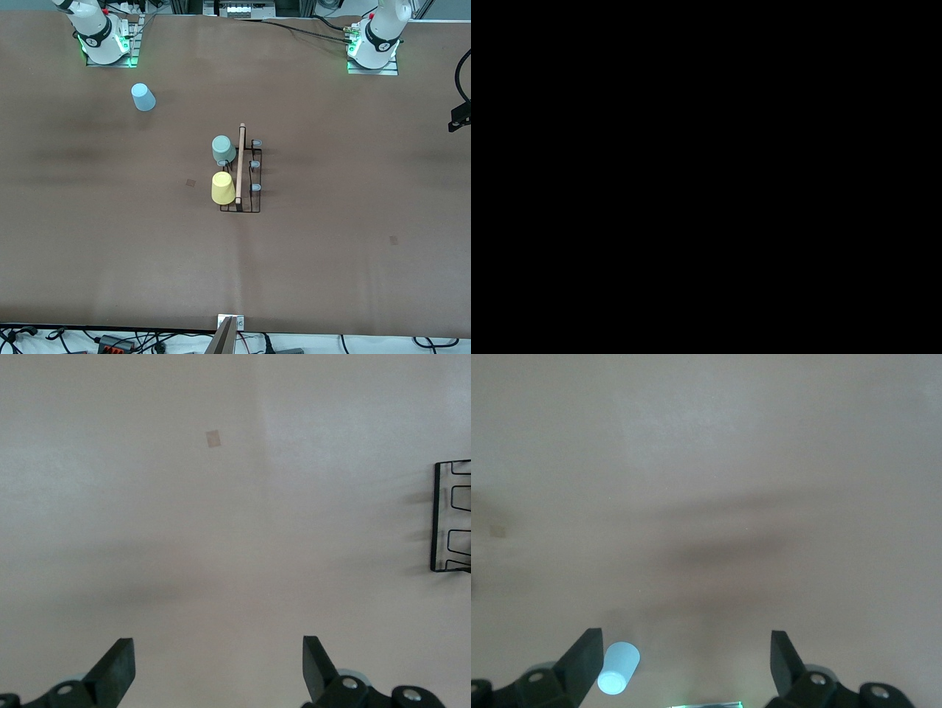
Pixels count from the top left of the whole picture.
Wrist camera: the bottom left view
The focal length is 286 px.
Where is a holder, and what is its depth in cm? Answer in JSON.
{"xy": [450, 516], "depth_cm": 58.4}
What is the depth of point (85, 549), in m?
0.57
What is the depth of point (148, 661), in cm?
61.2
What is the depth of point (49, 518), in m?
0.56
